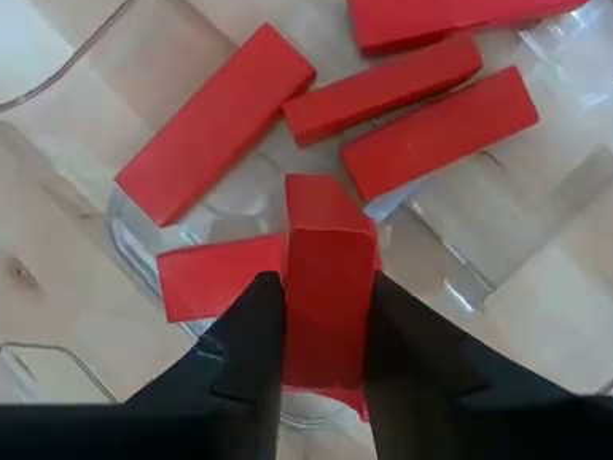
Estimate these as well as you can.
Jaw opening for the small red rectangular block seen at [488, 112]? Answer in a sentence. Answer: In reality, the small red rectangular block seen at [488, 112] is 24 mm wide.
